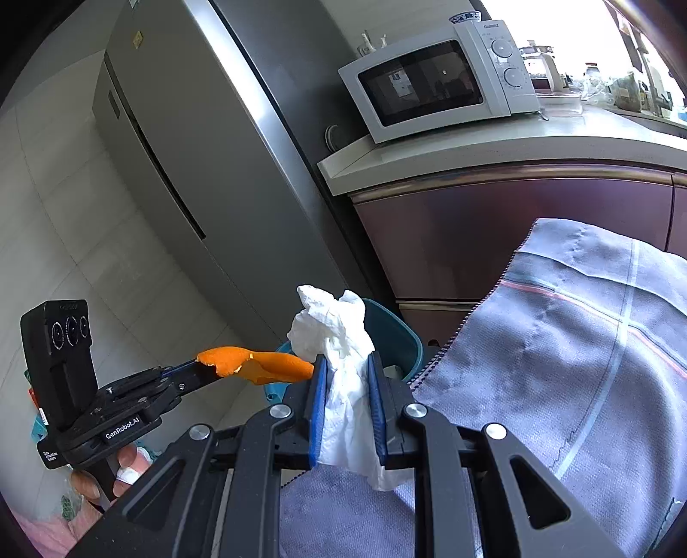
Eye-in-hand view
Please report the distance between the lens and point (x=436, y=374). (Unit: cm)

about 19.1 centimeters

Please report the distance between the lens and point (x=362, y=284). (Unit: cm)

about 67.9 centimeters

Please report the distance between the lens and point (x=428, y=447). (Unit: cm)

about 6.3 centimeters

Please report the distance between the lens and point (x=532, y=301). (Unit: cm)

about 18.6 centimeters

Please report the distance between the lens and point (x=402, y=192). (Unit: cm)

about 48.2 centimeters

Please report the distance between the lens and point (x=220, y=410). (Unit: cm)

about 132.8 centimeters

